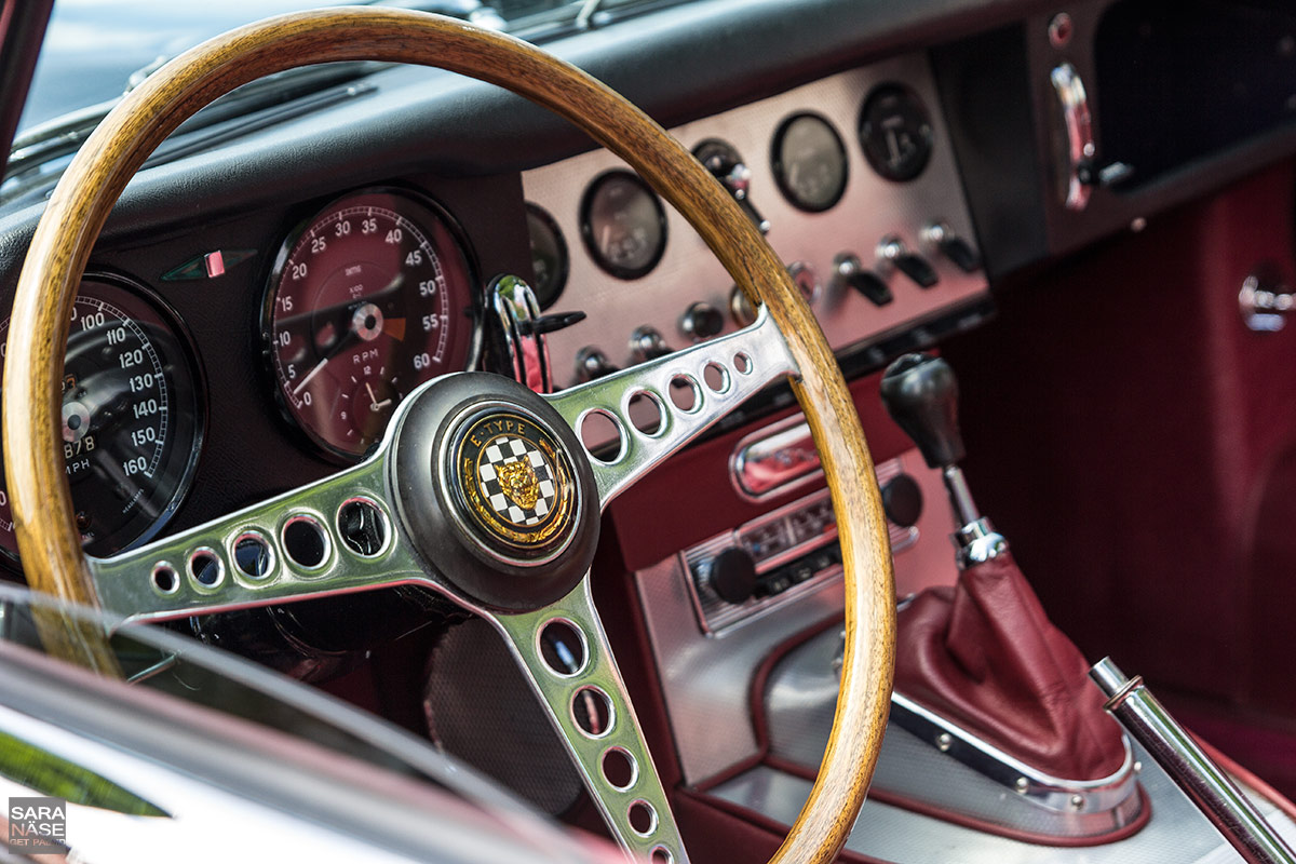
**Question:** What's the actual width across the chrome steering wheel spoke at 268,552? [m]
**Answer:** 0.038 metres.

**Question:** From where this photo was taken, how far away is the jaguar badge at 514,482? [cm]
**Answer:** 85.9 centimetres.

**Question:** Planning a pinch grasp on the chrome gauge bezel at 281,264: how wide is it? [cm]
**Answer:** 12.2 centimetres.

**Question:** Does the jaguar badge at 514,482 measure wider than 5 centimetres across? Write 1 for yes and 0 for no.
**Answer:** 1

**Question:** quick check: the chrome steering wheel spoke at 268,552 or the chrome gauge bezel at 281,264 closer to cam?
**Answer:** The chrome steering wheel spoke.

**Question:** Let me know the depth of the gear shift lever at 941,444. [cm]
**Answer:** 111.2 centimetres.

